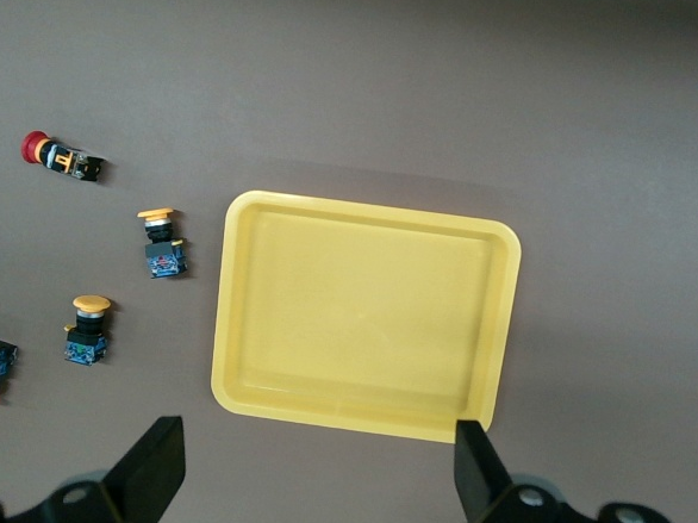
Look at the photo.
[INFO] the yellow tray @ column 365, row 315 depth value: 554 mm
[INFO] Euclidean point column 506, row 510–the yellow tray @ column 365, row 315: 454 mm
[INFO] viewer distance to point column 666, row 317: 534 mm
